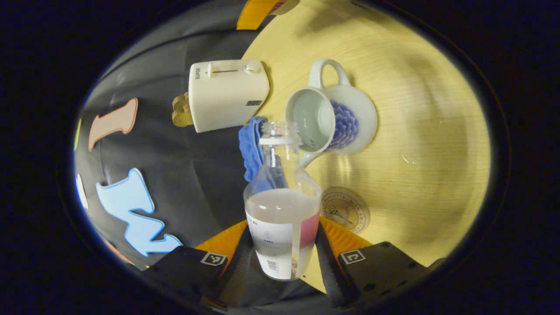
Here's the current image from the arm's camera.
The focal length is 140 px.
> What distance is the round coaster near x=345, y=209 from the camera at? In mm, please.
205 millimetres
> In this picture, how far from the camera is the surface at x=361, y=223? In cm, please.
18.2 centimetres
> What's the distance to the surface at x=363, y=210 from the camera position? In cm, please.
17.6 centimetres
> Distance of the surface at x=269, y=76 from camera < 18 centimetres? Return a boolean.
false
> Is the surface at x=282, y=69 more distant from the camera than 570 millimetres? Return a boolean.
false
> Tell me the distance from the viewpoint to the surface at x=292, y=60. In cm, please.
20.7 centimetres
